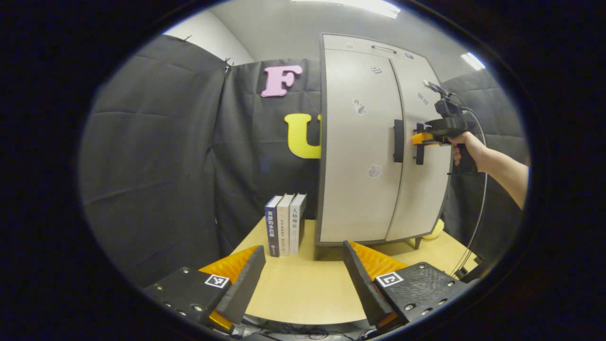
How far away from the viewer does the shoe cabinet seen at (360, 156) sit? Tell me briefly.
Answer: About 46.4 centimeters.
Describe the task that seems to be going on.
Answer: Someone seems to be using a hand-held gripper to open or close the cabinet door.
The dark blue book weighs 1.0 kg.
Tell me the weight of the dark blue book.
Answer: The dark blue book weighs 1.0 kg.
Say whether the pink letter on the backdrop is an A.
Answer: No, it isn't.
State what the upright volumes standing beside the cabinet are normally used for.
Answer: Reading.
Could you tell me how far apart the shoe cabinet seen at (360, 156) and the point at (268, 156) really are? Tell me briefly.
Answer: Estimated: 72.1 centimeters.
Relative to the camera, is the point at (384, 80) farther off than the point at (268, 156)?
Answer: No.
